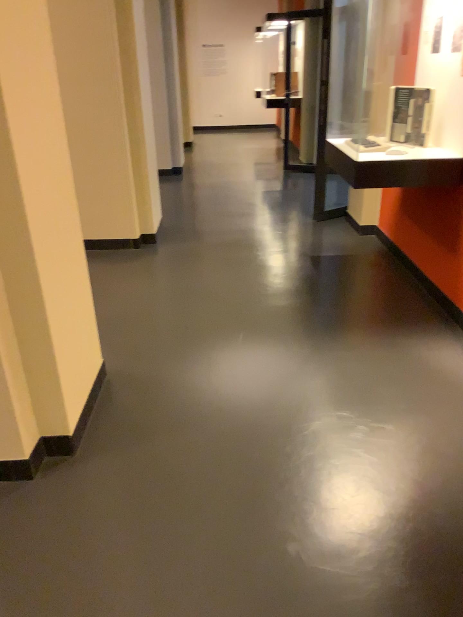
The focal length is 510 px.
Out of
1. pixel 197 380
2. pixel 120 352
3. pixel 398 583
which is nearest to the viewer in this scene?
pixel 398 583

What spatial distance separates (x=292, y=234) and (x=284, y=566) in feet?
11.0

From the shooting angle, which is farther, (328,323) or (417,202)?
(417,202)

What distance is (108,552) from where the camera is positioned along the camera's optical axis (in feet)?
5.24

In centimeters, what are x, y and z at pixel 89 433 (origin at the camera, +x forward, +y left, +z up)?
(212, 59, -55)

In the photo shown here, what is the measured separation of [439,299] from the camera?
319 centimetres

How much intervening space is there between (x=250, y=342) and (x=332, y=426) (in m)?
0.80

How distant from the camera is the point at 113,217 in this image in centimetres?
425

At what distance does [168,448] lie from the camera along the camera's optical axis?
2037 mm

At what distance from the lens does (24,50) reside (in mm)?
1601

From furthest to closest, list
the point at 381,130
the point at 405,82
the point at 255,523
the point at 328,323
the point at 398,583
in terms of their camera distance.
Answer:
the point at 381,130 → the point at 405,82 → the point at 328,323 → the point at 255,523 → the point at 398,583

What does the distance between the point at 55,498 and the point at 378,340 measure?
1794 millimetres

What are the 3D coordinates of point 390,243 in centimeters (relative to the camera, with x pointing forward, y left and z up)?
(419, -132, 48)

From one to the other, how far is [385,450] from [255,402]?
0.60 m

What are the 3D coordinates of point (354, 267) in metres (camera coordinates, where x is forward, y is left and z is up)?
(3.78, -0.92, 0.25)

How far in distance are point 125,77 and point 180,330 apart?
216 cm

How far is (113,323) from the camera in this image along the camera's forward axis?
3.06m

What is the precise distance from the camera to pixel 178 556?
5.15 feet

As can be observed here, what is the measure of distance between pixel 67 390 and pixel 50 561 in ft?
2.03

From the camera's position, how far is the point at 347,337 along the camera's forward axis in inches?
111

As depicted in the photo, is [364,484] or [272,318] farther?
[272,318]

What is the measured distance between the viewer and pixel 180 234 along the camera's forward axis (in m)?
4.66
